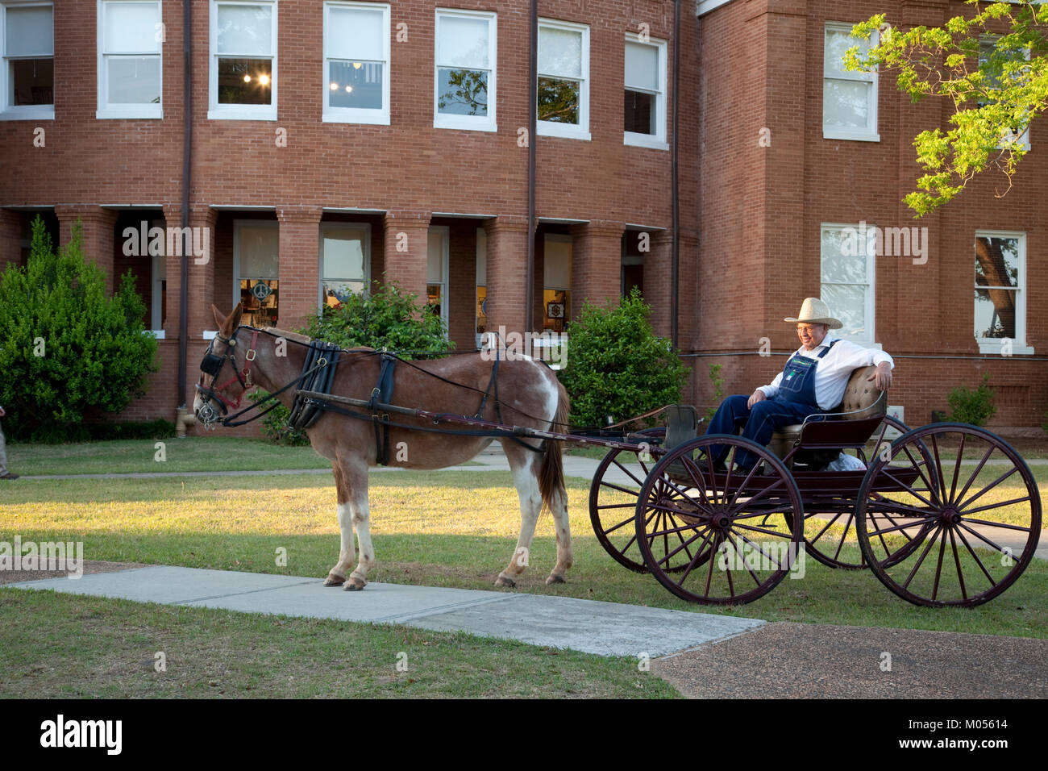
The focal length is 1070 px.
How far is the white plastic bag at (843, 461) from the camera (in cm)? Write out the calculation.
Edges: (826, 467), (866, 467)
Physical size ≈ 28.8 cm
Size in pixels = 866 - 826 = 40 px
Distance = focal length × physical size / size in pixels = 1070 × 28.8 / 40 = 770.4 cm
